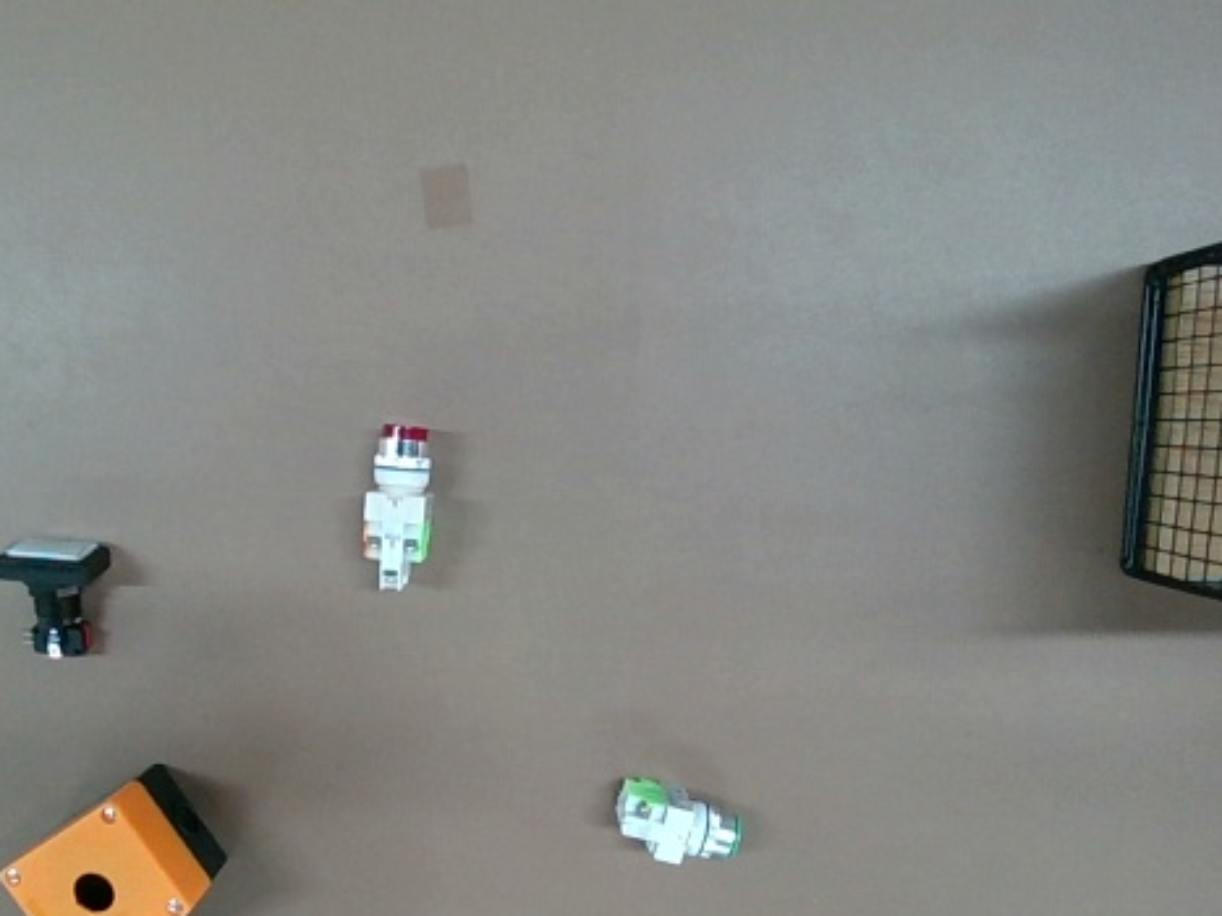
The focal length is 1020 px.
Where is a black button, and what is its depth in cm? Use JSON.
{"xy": [56, 595], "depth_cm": 53.4}
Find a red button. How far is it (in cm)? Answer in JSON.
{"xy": [399, 503], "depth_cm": 50.7}
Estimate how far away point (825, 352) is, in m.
0.515
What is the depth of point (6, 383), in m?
0.543
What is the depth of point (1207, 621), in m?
0.526
